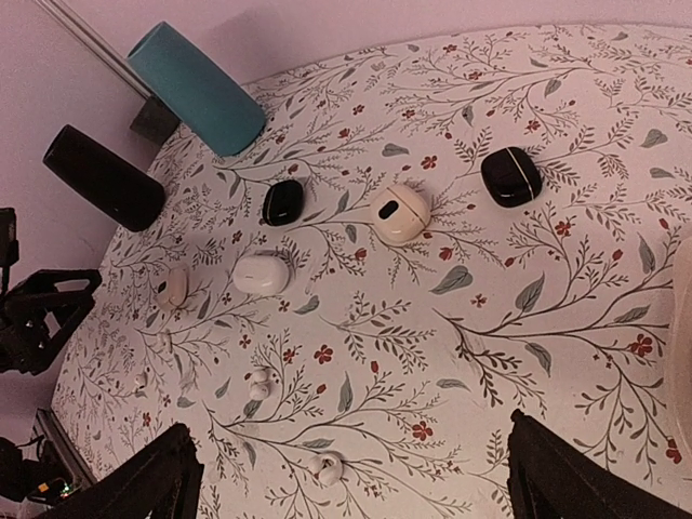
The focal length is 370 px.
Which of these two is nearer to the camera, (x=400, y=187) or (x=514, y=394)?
(x=514, y=394)

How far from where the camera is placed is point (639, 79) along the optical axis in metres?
0.260

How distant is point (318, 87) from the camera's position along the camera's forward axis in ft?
1.639

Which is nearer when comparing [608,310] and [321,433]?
[608,310]

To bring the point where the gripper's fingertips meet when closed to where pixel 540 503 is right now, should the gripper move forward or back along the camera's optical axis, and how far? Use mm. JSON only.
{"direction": "back", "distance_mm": 19}

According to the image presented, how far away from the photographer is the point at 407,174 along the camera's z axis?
0.345m

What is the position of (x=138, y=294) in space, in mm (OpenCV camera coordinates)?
(-309, 55, 485)

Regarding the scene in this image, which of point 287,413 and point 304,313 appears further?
point 304,313

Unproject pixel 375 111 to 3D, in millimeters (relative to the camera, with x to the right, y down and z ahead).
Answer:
(33, -171, 410)

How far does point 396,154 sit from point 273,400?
264 mm

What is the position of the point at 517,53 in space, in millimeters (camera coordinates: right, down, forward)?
(195, -234, 349)

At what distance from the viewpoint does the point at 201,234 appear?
467 millimetres

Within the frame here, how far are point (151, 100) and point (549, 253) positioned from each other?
785mm

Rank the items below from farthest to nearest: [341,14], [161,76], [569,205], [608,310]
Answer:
1. [341,14]
2. [161,76]
3. [569,205]
4. [608,310]

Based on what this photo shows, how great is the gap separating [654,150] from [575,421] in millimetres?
231

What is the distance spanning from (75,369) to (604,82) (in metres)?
0.855

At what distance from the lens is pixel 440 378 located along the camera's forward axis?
246 mm

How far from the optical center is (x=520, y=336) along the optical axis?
0.760 ft

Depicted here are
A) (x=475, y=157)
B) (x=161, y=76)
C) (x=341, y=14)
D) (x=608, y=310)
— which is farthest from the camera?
(x=341, y=14)

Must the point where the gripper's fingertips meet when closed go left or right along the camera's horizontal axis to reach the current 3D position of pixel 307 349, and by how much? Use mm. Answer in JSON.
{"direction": "left", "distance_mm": 36}

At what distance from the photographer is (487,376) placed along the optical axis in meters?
0.231

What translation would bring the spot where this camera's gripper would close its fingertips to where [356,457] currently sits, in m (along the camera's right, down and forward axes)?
(0.005, 0.096, 0.152)

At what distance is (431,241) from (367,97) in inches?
9.11

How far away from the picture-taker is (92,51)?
575mm

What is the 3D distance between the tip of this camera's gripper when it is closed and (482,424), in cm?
16.3

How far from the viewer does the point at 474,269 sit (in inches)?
10.65

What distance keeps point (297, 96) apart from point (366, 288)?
1.134 feet
